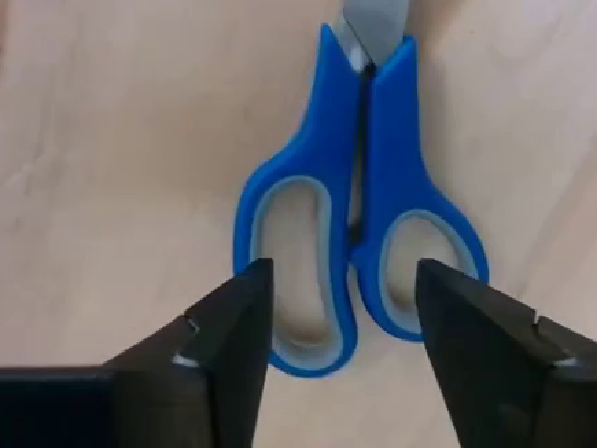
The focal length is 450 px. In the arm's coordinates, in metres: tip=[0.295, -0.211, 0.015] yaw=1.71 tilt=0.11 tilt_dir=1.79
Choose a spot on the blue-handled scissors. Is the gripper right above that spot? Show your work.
Blue-handled scissors: at (387, 160)
Where the gripper would land: (342, 251)
Error right in the image ~ 0.011 m
Error up in the image ~ 0.027 m
Image right, in the arm's axes = (cos(yaw), sin(yaw)) = (cos(1.71), sin(1.71)) = (-0.139, 0.990)
Image up, in the arm's axes = (-sin(yaw), cos(yaw)) = (-0.990, -0.139)
Move = error right * image right + error up * image up = 0.011 * (-0.139, 0.990) + 0.027 * (-0.990, -0.139) = (-0.028, 0.007) m
New position = tip + move = (0.295, -0.211) + (-0.028, 0.007) = (0.267, -0.204) m
Distance to move = sqrt((-0.028)**2 + 0.007**2) = 0.029 m
Lined up (within 0.02 m)? 0.029 >= 0.02, so no
